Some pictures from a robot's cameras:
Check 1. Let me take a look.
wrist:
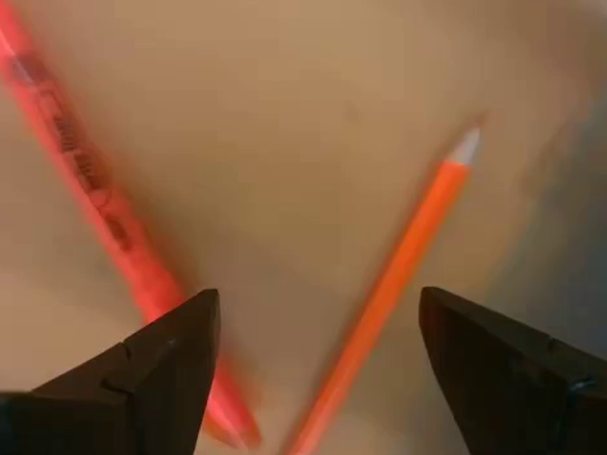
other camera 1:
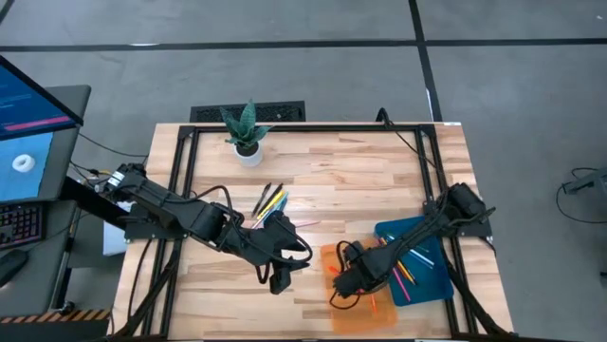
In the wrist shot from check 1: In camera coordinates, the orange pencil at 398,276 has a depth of 0.129 metres.
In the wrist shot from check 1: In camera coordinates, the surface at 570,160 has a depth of 0.125 metres.
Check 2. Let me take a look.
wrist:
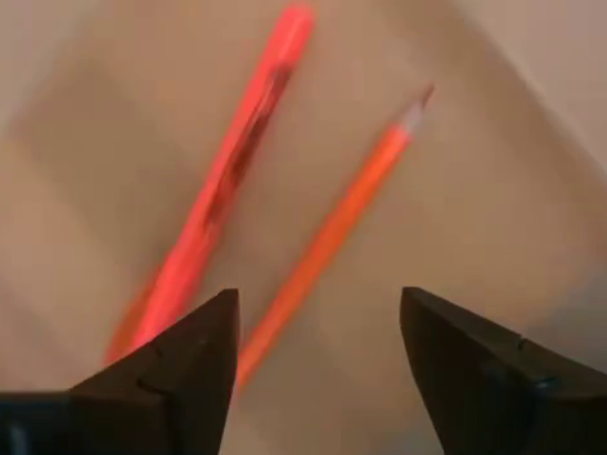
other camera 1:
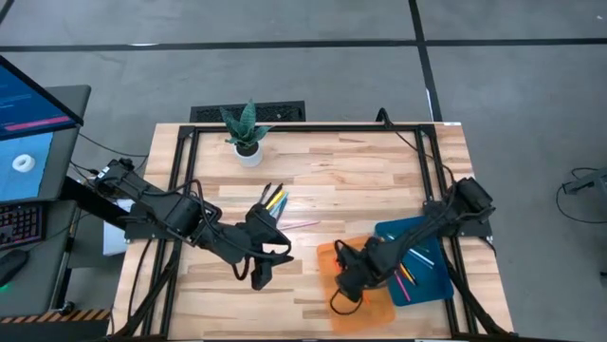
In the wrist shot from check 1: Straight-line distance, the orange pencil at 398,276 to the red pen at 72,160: 0.097 metres.
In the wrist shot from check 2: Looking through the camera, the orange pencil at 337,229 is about 0.132 metres away.
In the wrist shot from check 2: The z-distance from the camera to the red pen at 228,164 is 0.126 metres.
